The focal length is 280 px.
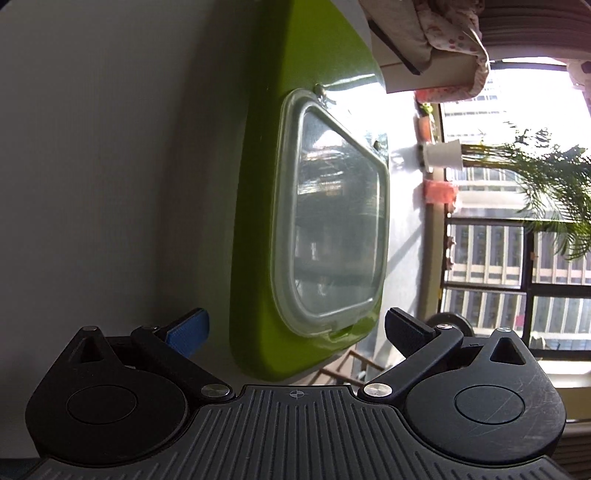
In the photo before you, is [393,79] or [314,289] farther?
[393,79]

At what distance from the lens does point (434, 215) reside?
2.390m

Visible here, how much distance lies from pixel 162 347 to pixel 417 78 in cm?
128.2

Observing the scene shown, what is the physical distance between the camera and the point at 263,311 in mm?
146

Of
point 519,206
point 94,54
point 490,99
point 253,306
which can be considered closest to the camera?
point 94,54

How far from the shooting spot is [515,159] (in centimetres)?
169.5

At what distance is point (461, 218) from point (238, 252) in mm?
2682

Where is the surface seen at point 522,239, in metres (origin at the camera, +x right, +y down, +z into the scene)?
(2.102, -0.026, 1.899)

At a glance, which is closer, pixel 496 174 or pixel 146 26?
pixel 146 26

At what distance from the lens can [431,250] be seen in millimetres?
2394

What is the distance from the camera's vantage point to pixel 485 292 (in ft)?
6.966

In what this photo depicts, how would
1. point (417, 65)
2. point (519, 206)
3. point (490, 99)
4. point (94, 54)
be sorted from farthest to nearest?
point (490, 99) > point (519, 206) > point (417, 65) > point (94, 54)

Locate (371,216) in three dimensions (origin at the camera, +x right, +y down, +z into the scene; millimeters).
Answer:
(73, -24, 256)

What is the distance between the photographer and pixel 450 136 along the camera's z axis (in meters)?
2.273

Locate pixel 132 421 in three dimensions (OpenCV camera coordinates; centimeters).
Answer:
(-3.7, 4.1, 4.5)

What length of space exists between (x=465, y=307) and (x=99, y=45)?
9.705 ft

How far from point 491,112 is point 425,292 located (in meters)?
1.991

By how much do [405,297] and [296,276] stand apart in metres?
2.143

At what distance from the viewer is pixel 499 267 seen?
208.3 cm

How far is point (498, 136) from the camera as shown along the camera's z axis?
5.965 feet

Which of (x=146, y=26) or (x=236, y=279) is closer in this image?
(x=146, y=26)

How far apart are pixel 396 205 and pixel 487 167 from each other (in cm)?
115.7

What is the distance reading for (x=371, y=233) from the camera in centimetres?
25.6
